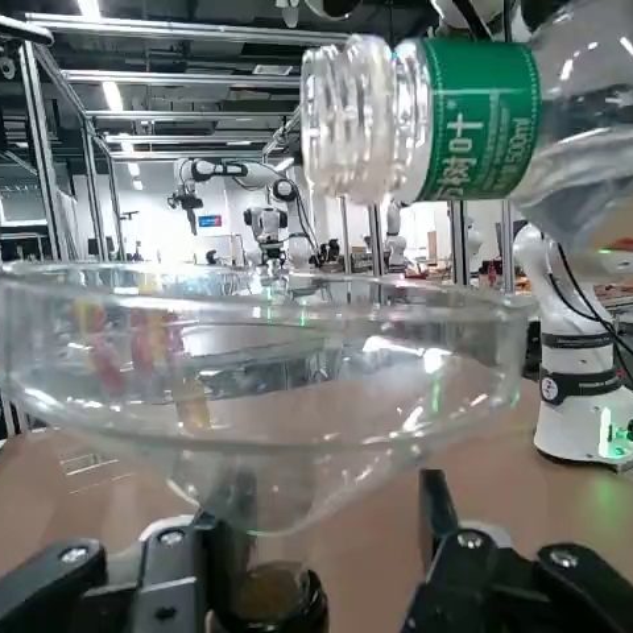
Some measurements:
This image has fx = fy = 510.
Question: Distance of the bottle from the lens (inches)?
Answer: 8.0 inches

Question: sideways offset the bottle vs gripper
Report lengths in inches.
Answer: Right: 3.7 inches

